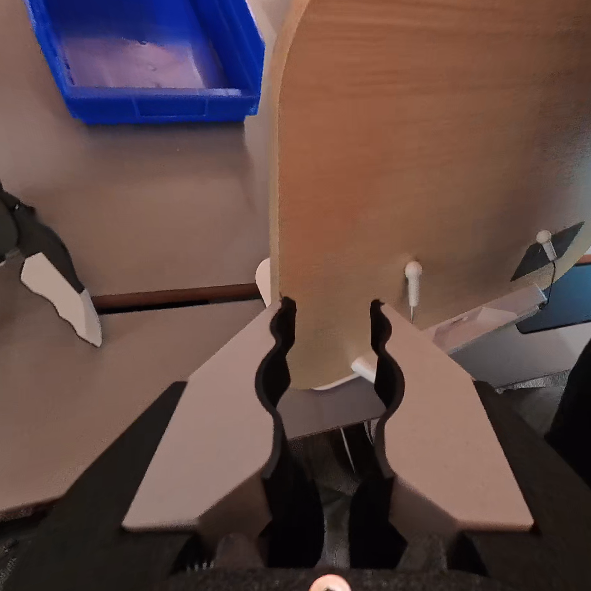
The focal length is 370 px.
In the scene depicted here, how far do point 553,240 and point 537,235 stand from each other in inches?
1.55

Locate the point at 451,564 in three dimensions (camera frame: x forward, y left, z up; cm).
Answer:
(5.7, -2.8, -4.9)

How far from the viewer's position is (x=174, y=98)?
0.457 meters

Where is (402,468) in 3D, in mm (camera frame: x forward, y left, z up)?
(66, -21, -35)

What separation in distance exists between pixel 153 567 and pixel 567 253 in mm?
397

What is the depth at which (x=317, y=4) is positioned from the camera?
4.61 inches

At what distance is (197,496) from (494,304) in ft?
1.045

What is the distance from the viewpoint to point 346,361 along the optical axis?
26.0 cm

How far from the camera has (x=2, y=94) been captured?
47.1cm

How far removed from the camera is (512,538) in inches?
2.04

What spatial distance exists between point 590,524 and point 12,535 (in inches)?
28.05

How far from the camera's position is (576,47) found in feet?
0.562

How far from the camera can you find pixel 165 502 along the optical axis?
0.064 m

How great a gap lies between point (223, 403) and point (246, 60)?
1.666ft

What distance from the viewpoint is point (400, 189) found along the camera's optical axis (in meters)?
0.176

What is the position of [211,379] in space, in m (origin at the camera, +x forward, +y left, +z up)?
(0.096, 0.021, -0.023)

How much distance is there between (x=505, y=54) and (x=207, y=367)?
17.0 cm

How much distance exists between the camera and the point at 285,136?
136 mm
